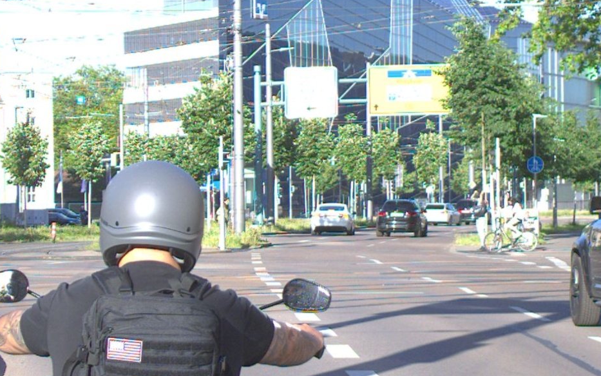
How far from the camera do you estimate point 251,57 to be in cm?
7416

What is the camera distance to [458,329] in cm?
2484

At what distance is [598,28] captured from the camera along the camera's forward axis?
226ft

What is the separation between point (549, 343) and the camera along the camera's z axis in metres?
22.7

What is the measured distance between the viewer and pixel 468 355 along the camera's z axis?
2098cm

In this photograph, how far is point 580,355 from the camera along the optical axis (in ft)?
69.3

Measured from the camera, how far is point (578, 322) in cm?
2625

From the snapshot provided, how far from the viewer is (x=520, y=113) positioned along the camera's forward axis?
246 ft

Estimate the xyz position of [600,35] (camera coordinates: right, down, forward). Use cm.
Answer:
(922, -465, 6862)

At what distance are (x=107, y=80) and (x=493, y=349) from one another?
177 ft

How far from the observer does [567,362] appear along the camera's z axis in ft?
66.2

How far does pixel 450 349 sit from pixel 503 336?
2.14 m

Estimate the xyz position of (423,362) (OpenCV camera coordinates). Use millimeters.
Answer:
(1126, 1580, 20258)

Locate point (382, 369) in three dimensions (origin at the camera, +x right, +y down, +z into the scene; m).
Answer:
(0.73, 1.59, 19.49)
